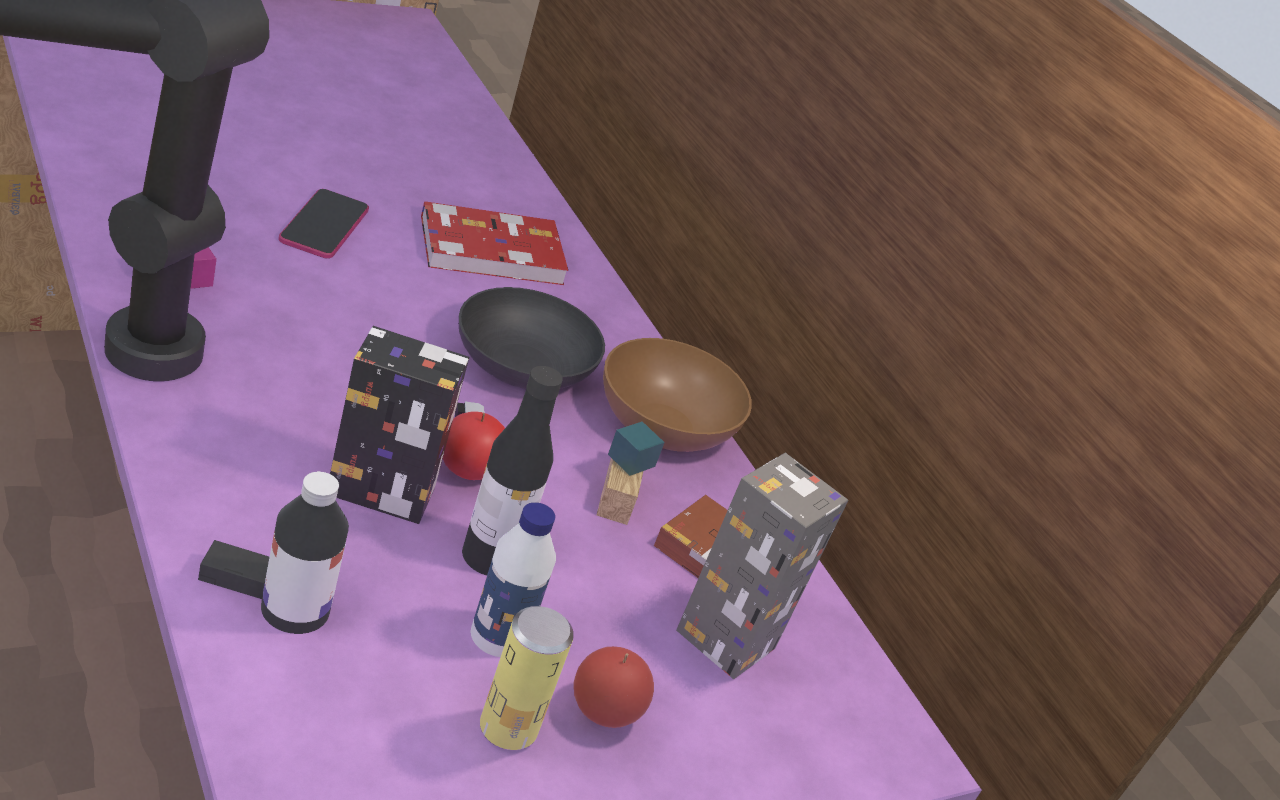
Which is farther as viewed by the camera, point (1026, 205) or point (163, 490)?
point (1026, 205)

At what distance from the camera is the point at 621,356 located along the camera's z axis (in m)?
1.70

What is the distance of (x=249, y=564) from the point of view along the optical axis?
1.31 meters

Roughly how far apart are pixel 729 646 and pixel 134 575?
3.794 feet

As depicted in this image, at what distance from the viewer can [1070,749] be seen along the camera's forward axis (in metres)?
1.56

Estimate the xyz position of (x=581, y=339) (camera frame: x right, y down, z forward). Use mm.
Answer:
(-71, -74, 1742)

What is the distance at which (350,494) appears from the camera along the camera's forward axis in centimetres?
143.4

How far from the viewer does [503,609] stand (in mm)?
1299

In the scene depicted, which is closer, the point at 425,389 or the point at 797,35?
the point at 425,389

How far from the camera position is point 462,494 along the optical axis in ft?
4.92

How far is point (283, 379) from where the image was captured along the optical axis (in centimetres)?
156.4

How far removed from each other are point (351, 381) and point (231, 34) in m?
0.33

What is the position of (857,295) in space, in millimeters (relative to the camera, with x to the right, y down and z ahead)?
(279, -134, 1831)

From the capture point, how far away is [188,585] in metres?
1.30

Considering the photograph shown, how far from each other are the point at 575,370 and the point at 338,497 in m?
0.38

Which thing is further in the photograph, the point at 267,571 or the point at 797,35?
the point at 797,35

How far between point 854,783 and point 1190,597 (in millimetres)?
386
